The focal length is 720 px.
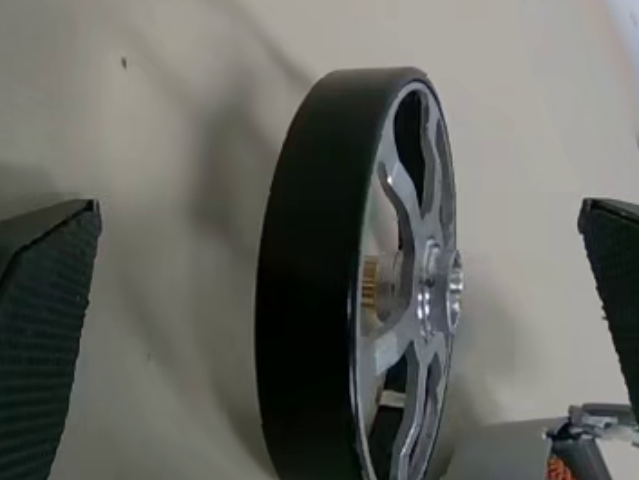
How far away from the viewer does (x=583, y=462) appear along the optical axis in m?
0.206

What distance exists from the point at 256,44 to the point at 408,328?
0.221 ft

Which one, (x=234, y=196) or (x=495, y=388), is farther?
(x=495, y=388)

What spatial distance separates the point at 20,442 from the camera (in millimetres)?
72

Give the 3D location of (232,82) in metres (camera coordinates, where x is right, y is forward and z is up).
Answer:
(-0.018, 0.139, 0.032)

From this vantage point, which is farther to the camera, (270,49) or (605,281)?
(270,49)

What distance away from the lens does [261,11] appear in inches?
5.94

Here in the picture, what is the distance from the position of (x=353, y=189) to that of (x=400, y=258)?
0.038 m

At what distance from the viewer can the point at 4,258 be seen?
2.79 inches

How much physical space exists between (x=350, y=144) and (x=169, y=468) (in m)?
0.055

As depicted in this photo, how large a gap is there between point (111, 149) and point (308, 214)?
3.7 centimetres

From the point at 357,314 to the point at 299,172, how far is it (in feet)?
0.068

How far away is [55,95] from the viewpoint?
10.2cm

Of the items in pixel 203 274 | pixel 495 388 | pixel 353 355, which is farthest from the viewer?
pixel 495 388

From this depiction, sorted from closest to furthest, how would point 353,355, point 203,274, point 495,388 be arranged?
point 353,355 → point 203,274 → point 495,388

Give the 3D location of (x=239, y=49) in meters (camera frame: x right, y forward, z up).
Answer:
(-0.016, 0.143, 0.039)

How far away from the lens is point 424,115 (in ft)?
0.428

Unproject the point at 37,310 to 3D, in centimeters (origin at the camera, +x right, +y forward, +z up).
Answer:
(-3.0, 7.5, -0.7)

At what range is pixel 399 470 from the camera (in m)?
0.120

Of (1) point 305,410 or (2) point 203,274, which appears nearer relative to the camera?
(1) point 305,410

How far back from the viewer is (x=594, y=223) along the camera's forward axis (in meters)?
0.100

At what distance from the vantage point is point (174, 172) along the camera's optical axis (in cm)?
12.2
